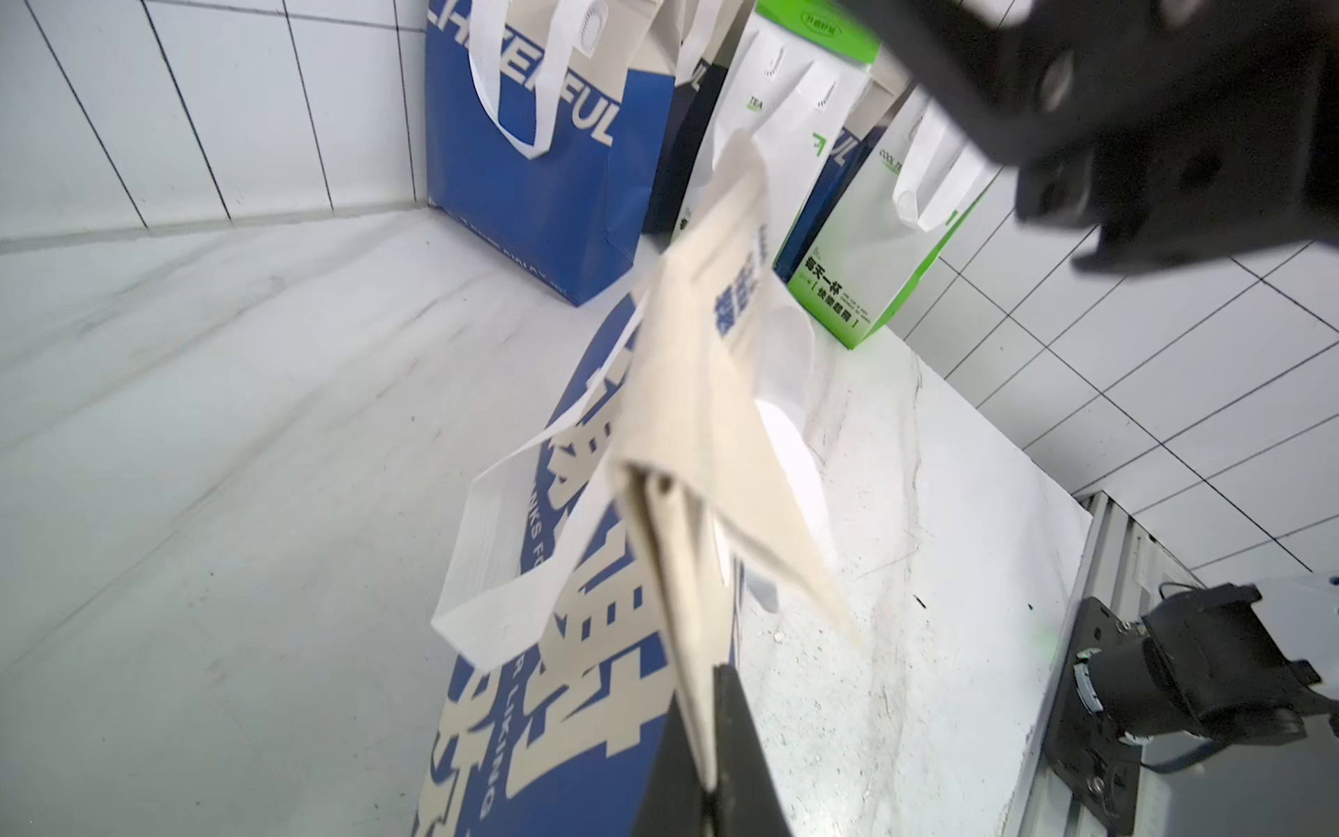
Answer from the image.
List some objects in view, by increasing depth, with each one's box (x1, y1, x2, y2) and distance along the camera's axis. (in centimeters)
1. white and green paper bag: [675, 0, 879, 239], 43.7 cm
2. white and green paper bag: [788, 90, 995, 348], 48.2 cm

